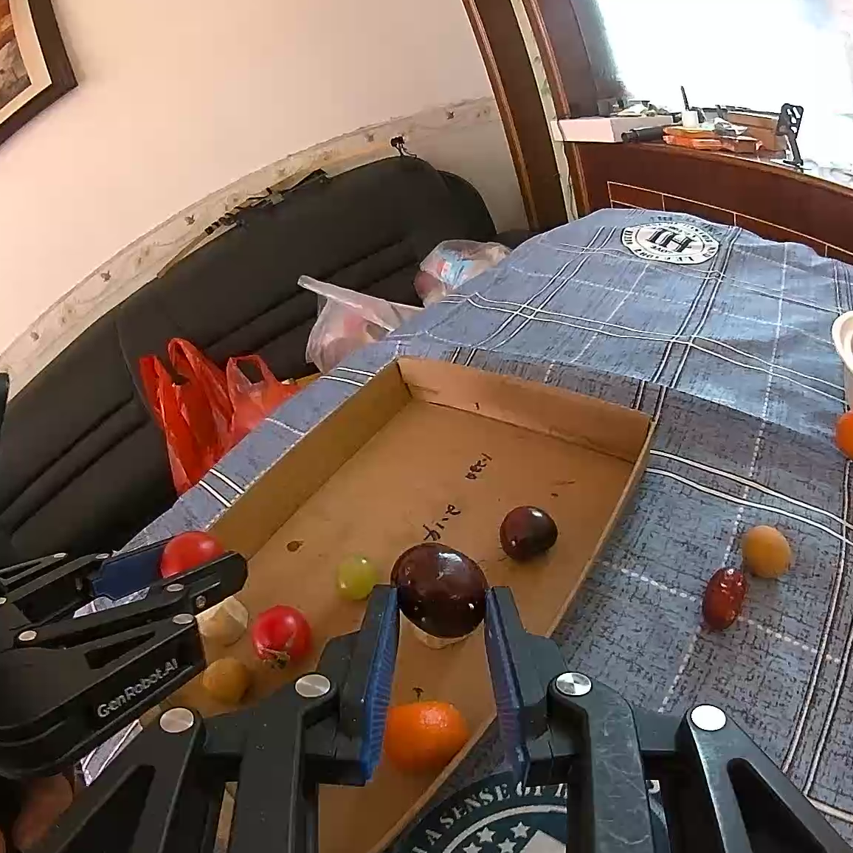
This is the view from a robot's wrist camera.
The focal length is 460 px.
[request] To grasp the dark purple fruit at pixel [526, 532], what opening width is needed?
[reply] ~2.9 centimetres
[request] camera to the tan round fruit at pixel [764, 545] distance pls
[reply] ~17.9 centimetres
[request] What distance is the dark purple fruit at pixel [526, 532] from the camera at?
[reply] ~22.4 centimetres
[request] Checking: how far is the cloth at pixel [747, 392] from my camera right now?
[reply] ~27.2 centimetres
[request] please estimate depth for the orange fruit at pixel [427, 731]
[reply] ~15.8 centimetres
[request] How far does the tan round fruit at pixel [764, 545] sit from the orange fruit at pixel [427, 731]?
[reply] ~17.8 centimetres
